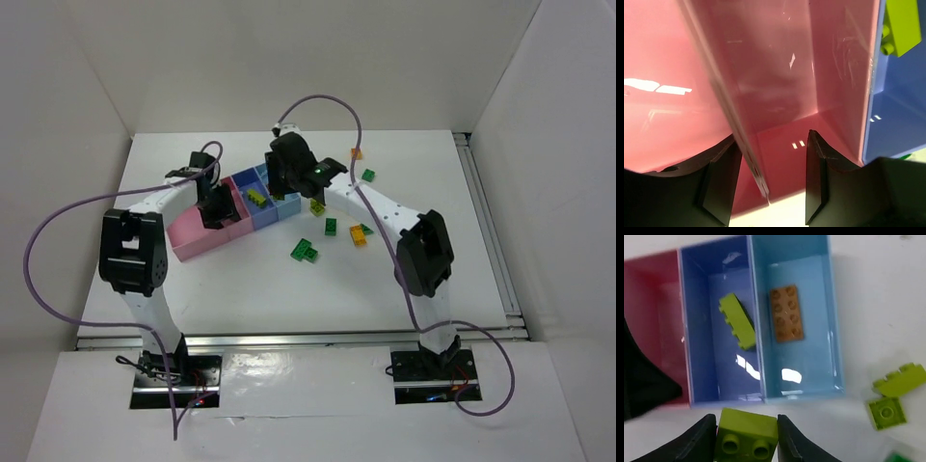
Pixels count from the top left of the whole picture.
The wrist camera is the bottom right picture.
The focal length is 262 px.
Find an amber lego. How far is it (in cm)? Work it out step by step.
Position in the image: (786, 312)
Edges: (782, 287), (790, 341)
Size in the image = sqrt((790 - 782)^2 + (341 - 287)^2) = 55 px
Physical size ≈ 6.5 cm
Distance from the camera = focal length * physical size / size in the image = 262 * 6.5 / 55 = 31.0 cm
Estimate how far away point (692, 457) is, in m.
0.094
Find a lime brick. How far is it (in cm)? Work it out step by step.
Position in the image: (744, 459)
Edges: (714, 450), (771, 460)
Size in the image = sqrt((771 - 714)^2 + (460 - 450)^2) = 58 px
Physical size ≈ 2.9 cm
Distance from the camera = focal length * physical size / size in the image = 262 * 2.9 / 58 = 13.1 cm
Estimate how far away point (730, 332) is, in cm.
32.4
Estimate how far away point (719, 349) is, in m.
0.326
